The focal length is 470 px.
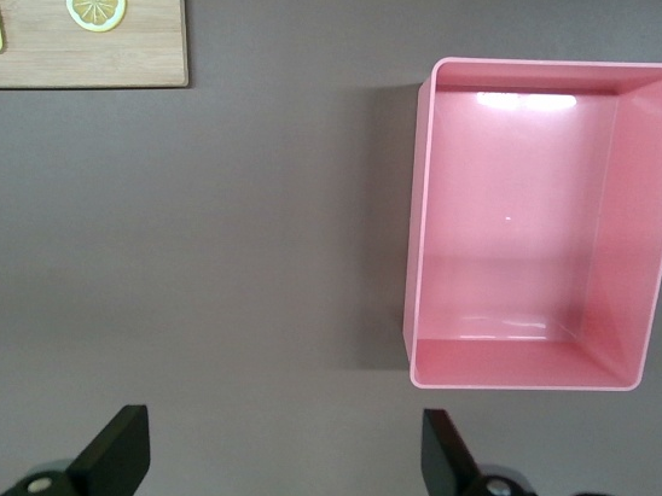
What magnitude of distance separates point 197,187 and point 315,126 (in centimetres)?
15.0

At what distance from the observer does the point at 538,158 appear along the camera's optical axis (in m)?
0.531

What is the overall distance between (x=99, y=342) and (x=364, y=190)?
1.217ft

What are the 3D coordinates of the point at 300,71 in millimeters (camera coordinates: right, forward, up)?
(-33, 501, 190)

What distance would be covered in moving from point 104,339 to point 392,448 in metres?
0.390

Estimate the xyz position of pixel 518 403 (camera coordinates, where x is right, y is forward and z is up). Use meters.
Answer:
(0.240, 0.599, -0.199)

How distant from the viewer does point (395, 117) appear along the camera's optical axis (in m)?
0.515

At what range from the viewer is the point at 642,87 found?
0.488m

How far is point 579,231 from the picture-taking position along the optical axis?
1.811 feet

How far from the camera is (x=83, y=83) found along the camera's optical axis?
48.8 centimetres

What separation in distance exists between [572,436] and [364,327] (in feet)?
1.034

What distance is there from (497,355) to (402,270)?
145mm

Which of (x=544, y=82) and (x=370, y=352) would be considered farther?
(x=370, y=352)

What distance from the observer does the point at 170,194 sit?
0.527 metres

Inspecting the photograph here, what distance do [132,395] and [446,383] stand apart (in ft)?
1.268

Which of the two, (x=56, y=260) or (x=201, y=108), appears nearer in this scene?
(x=201, y=108)

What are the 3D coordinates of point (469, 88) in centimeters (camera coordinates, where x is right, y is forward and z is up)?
(15.0, 50.9, 17.3)

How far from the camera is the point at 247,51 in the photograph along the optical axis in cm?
49.5

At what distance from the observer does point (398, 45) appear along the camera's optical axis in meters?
0.498

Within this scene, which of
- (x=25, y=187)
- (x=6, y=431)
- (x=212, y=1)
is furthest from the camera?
(x=6, y=431)

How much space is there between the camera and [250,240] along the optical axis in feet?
1.778

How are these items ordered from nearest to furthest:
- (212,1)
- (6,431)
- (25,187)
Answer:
1. (212,1)
2. (25,187)
3. (6,431)

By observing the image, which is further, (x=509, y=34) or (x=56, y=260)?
(x=56, y=260)
